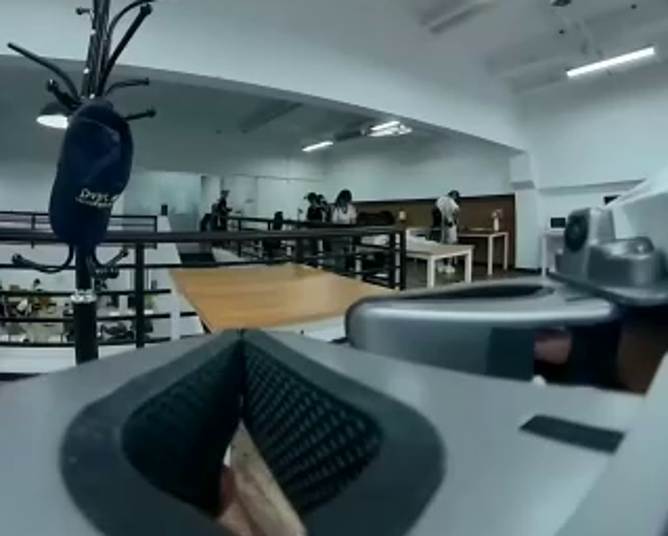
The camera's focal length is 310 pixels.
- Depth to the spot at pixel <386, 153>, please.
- That's 6.38 metres.
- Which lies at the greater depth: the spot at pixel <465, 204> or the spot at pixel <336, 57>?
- Probably the spot at pixel <465, 204>.
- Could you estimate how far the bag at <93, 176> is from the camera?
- 0.41 metres from the camera.
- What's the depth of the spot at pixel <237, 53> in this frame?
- Approximately 1.97 metres.
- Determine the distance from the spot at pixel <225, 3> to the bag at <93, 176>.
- That's roughly 2.40 metres.
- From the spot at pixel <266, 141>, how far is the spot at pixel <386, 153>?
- That's roughly 2.51 metres.
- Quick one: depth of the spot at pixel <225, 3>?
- Depth: 1.79 metres.
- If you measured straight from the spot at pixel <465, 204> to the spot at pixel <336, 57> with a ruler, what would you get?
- Just about 4.74 metres.
